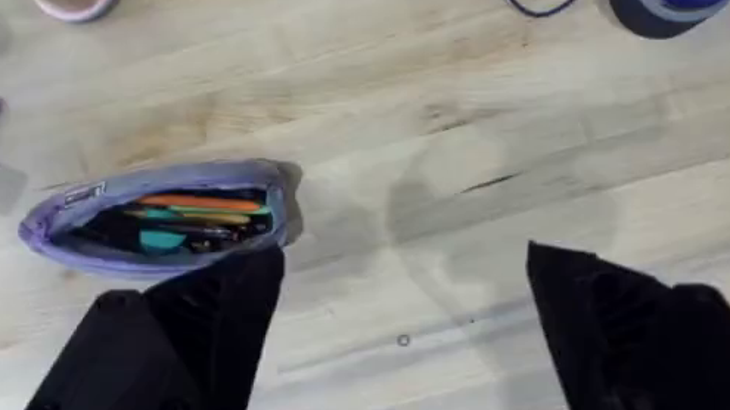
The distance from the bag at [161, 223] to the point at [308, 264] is 0.13 meters.
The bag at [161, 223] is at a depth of 0.47 meters.
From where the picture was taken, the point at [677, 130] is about 0.47 meters away.
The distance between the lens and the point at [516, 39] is 0.49 meters.
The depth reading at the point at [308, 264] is 0.51 meters.
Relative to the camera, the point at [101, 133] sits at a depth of 0.53 meters.
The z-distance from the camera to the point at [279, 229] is 0.47 meters.
